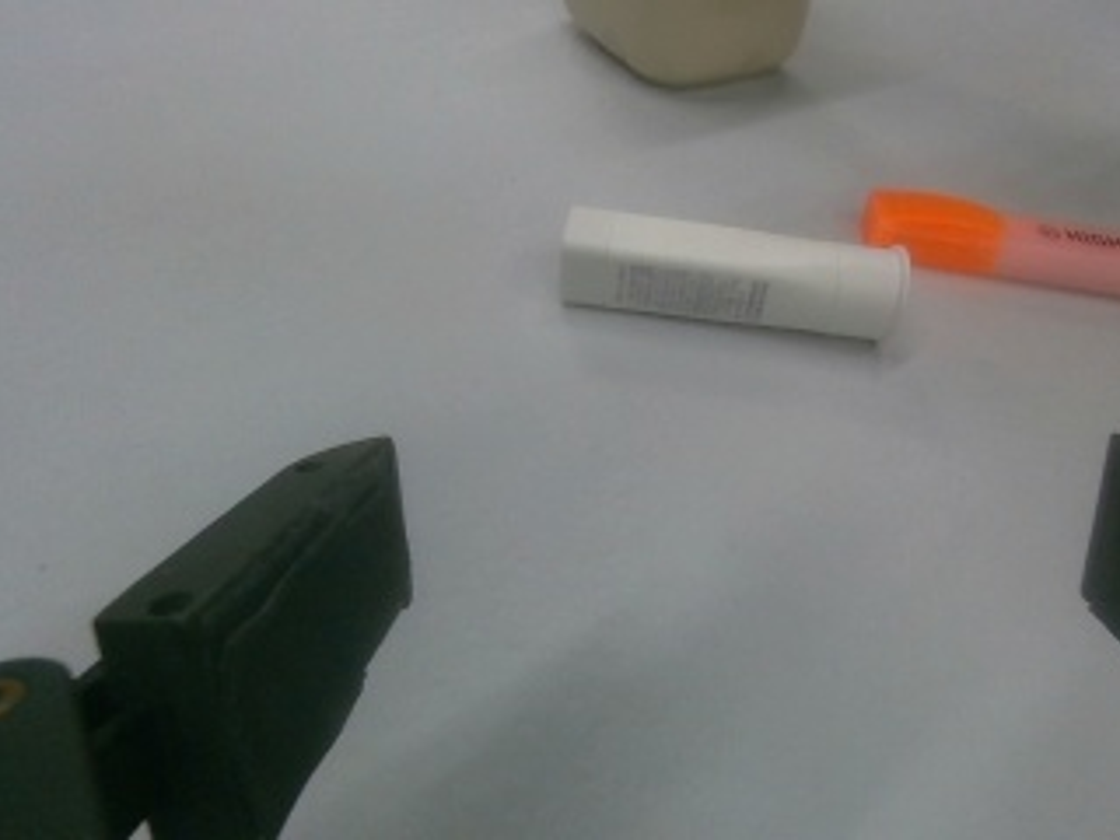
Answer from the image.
**Question:** What's the depth of the orange highlighter in this frame? Tell me briefly.
**Answer:** I'd estimate 23.6 cm.

**Question:** What's the depth of the white tube near (659, 267) in this frame? Tell me briefly.
**Answer:** I'd estimate 19.2 cm.

**Question:** how long is the thing, the white tube near (659, 267)
Tell me briefly.
**Answer:** Estimated 8.8 cm.

**Question:** The white tube near (659, 267) to the orange highlighter near (964, 236), how far? Tell me briefly.
**Answer:** Approximately 10.5 cm.

